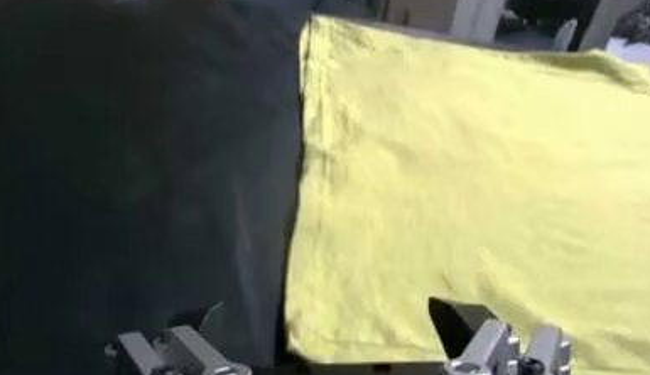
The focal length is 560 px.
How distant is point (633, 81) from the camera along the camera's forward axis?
63.2cm

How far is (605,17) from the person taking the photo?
152.5cm

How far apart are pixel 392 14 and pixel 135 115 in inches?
59.32

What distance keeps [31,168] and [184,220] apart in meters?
0.103

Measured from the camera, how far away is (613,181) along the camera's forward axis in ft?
1.424

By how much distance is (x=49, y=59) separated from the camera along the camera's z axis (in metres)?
0.454

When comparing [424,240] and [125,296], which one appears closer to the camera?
[125,296]

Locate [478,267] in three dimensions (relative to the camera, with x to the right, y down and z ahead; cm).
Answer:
(8.9, 4.6, 32.4)

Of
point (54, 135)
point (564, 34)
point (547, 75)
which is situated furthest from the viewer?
point (564, 34)

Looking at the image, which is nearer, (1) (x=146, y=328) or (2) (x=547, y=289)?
(1) (x=146, y=328)

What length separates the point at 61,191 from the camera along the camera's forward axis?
315mm

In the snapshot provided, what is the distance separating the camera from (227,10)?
0.623 meters

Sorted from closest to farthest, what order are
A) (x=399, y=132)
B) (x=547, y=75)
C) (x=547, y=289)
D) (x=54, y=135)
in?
(x=547, y=289), (x=54, y=135), (x=399, y=132), (x=547, y=75)

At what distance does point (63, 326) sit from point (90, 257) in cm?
4.5

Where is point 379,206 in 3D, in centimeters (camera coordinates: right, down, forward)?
(3.4, 1.2, 35.7)

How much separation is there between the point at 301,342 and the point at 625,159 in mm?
354

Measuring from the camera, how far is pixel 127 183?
13.10 inches

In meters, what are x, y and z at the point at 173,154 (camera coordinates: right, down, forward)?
(-0.102, -0.022, 0.369)

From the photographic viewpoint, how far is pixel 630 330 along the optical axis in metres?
0.300

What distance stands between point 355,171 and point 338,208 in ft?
0.155

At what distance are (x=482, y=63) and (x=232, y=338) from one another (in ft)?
1.495

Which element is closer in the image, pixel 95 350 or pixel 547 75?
pixel 95 350

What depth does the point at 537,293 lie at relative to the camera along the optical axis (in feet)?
1.030
